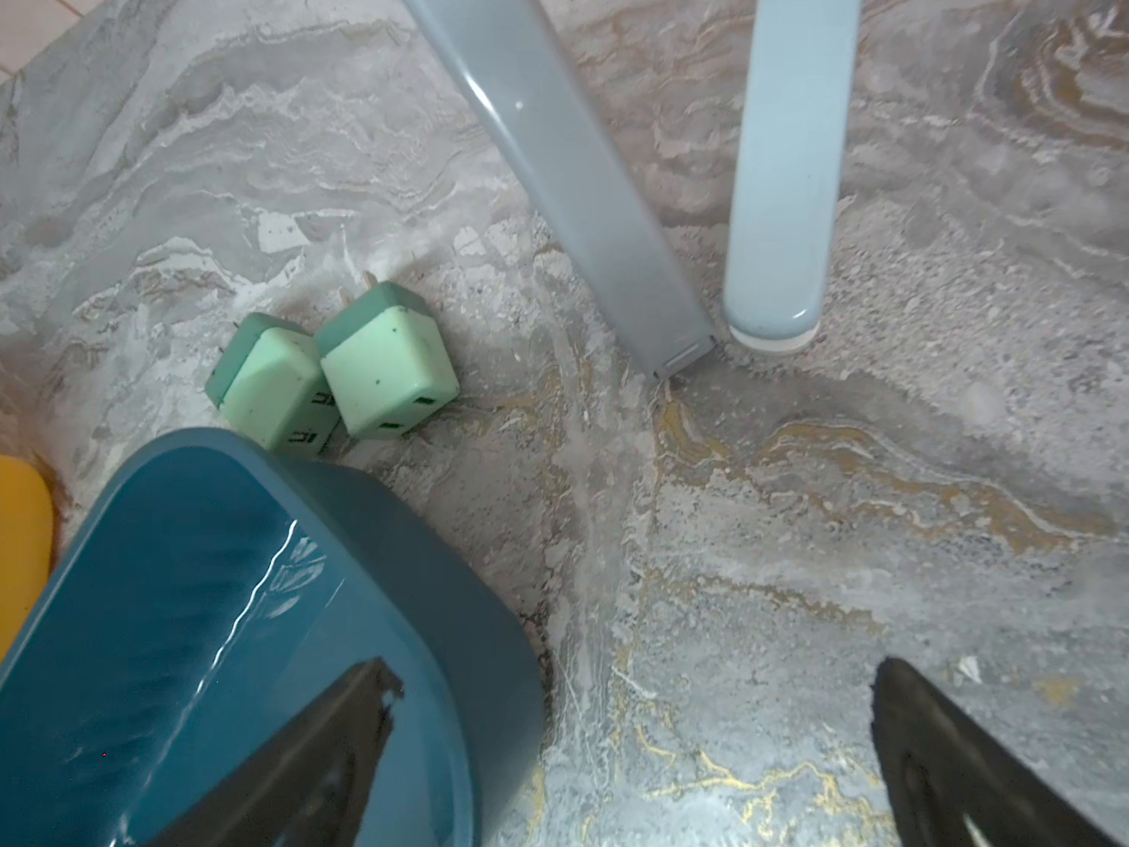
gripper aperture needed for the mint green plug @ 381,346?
0.044 m
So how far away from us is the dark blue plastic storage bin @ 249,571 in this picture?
0.214 m
